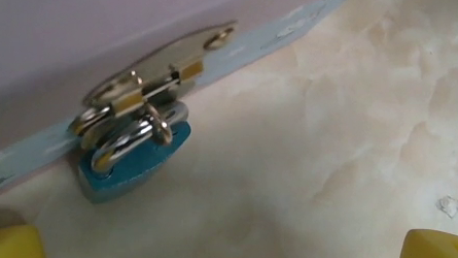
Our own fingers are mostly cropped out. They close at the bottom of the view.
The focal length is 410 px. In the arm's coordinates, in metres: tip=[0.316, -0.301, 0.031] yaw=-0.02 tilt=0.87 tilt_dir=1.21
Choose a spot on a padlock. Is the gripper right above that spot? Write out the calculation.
Padlock: pixel (134, 161)
Where the gripper would land: (197, 247)
Error right in the picture ~ -0.021 m
Error up in the picture ~ 0.019 m
Picture right, in the arm's axes = (cos(yaw), sin(yaw)) = (cos(-0.02), sin(-0.02)) = (1.000, -0.020)
Picture up, in the arm's axes = (-sin(yaw), cos(yaw)) = (0.020, 1.000)
Move = error right * picture right + error up * picture up = -0.021 * (1.000, -0.020) + 0.019 * (0.020, 1.000) = (-0.021, 0.019) m
Target = tip + move = (0.316, -0.301) + (-0.021, 0.019) = (0.295, -0.282) m
Distance to move = sqrt((-0.021)**2 + 0.019**2) = 0.028 m
Lined up (within 0.02 m)? 0.028 >= 0.02, so no
